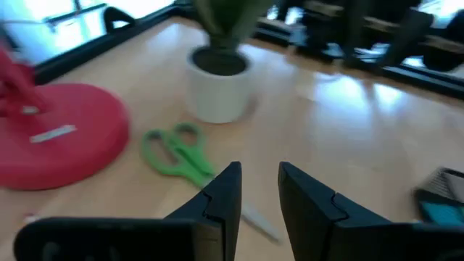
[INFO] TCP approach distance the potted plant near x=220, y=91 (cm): 20
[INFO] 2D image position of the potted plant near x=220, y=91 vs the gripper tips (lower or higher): higher
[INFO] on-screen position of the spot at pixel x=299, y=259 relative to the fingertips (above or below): below
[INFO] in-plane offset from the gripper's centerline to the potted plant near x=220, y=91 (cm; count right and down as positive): -3, 0
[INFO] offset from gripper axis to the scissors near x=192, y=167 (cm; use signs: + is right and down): -6, 7
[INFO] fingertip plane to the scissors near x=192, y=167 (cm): 14
